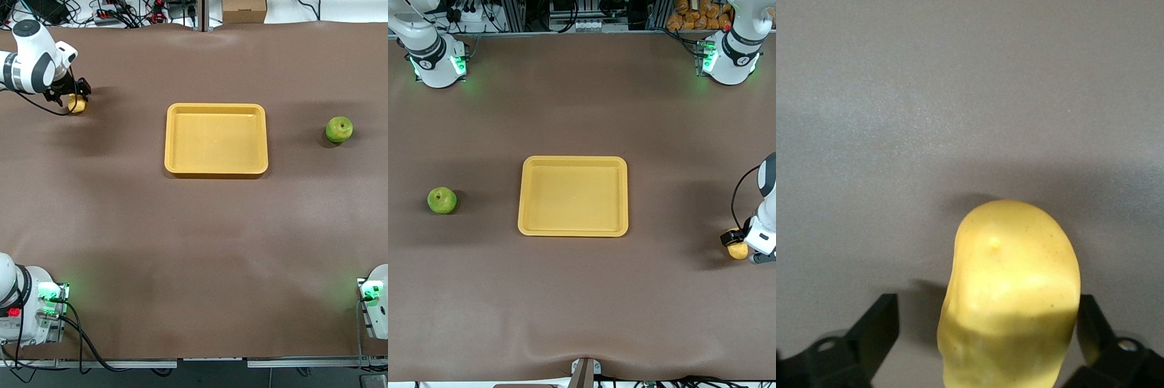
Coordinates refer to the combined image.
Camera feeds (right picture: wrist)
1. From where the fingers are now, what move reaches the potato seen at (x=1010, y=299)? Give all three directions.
Right by 0.5 inches, up by 1.1 inches, back by 1.7 inches.
